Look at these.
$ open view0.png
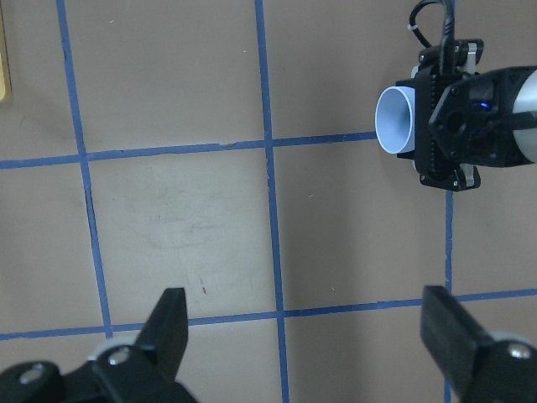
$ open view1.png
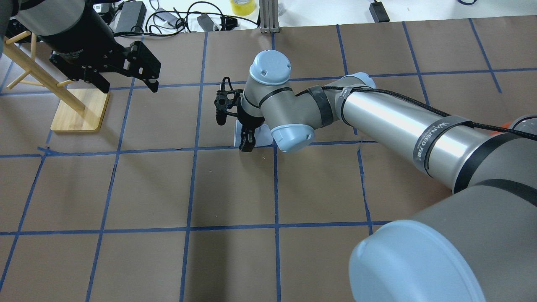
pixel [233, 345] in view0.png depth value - 21.6 in.
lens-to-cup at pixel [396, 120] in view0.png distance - 17.3 in.
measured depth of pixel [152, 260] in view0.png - 20.6 in.
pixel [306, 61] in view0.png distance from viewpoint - 19.2 in.
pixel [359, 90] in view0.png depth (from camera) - 19.5 in.
